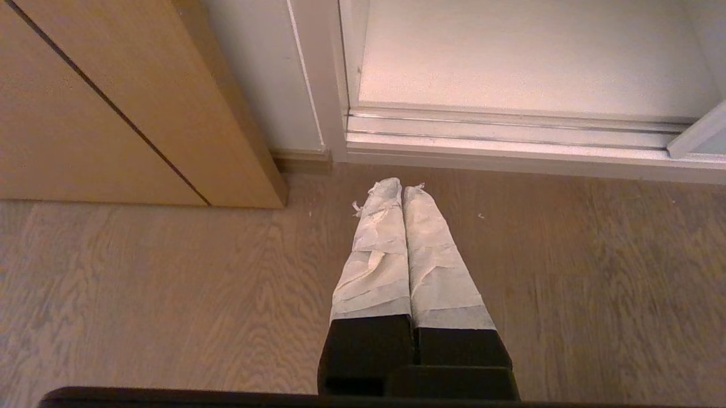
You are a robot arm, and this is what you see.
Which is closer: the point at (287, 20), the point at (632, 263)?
the point at (287, 20)

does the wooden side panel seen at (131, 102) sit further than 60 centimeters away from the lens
no

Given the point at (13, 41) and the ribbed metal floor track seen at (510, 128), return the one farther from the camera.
the ribbed metal floor track seen at (510, 128)

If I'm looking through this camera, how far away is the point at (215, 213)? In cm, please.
78.5 centimeters

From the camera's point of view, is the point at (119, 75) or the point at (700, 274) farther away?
the point at (700, 274)

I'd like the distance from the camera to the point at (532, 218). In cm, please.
76.5 centimeters

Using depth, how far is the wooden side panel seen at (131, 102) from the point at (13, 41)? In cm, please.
11.5 centimeters

